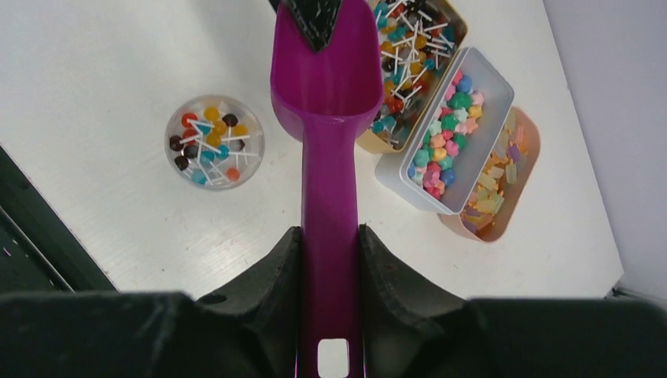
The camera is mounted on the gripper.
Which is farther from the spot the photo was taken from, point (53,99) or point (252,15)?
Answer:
point (252,15)
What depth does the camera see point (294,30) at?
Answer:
roughly 7.3 inches
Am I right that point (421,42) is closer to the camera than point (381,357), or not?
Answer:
no
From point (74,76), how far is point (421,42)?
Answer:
roughly 14.4 inches
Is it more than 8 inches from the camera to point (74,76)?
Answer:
yes
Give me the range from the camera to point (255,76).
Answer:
roughly 14.1 inches
